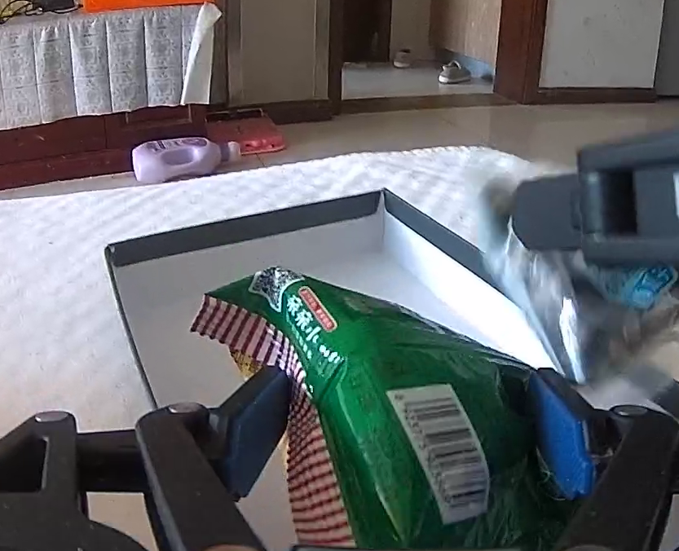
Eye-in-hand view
Of point (61, 46) and point (219, 125), the more distant from the viewpoint is point (219, 125).
From point (531, 46) to point (632, 209) it is 287 centimeters.
Point (219, 125) lies at a distance from point (629, 110) of about 205 centimeters.
From the lens, point (623, 50) is about 278 centimeters away.
Point (61, 46) and point (623, 50) sit about 266 centimeters from each other.
Point (629, 110) appears at a camera distance of 279 centimeters.
Seen from the camera, of point (425, 40) and point (632, 209) the further one is point (425, 40).
The z-distance from the camera to point (531, 46) is 262 centimeters.
